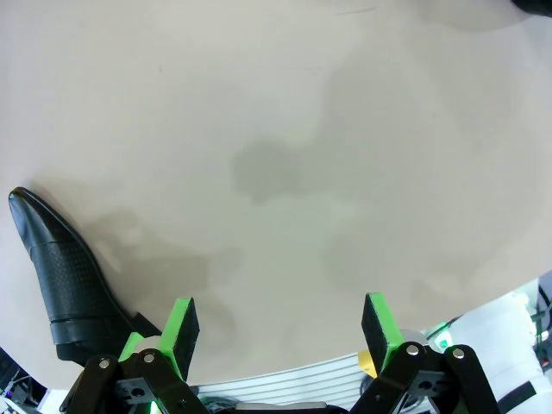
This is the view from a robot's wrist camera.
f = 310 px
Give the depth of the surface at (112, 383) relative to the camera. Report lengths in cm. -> 7.7 cm.
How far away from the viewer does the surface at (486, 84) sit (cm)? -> 17.6 cm.
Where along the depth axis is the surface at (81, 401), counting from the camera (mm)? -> 65 mm.
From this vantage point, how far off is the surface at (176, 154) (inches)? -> 9.1 in.
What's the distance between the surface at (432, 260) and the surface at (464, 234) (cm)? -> 3.7 cm.
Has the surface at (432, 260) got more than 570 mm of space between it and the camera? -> No.
